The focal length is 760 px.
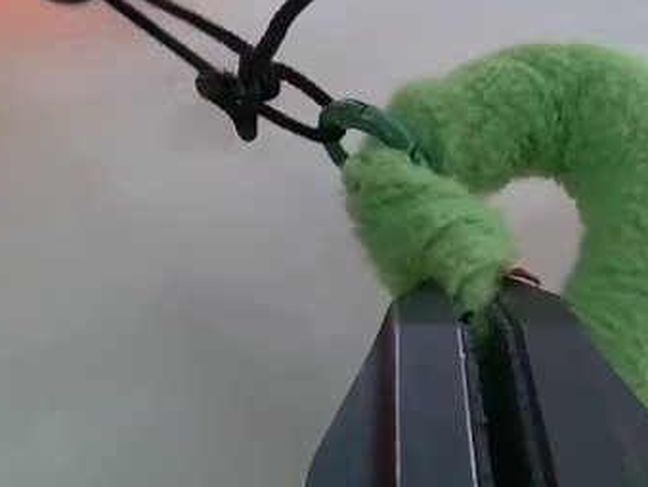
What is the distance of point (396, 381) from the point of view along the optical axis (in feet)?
0.225

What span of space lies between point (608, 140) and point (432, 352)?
0.183 ft

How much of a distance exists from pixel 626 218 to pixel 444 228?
1.13 inches

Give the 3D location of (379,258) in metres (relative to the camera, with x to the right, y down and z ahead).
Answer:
(0.008, 0.002, 0.101)

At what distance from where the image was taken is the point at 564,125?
11.3 centimetres

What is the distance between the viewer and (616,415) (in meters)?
0.065

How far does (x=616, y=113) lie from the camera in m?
0.109

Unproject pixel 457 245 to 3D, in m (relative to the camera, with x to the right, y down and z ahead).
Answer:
(0.017, 0.000, 0.094)

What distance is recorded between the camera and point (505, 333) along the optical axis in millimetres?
77

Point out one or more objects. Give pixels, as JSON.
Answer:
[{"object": "fuzzy green ring", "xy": [559, 211]}]

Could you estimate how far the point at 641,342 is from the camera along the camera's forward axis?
9.8 centimetres

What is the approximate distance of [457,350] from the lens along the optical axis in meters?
0.072

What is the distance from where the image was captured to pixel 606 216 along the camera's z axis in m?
0.106
